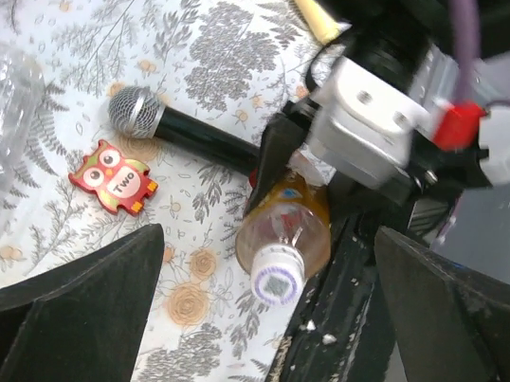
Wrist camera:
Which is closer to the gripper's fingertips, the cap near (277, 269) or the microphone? the cap
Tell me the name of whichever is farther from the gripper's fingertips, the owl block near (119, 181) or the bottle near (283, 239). the owl block
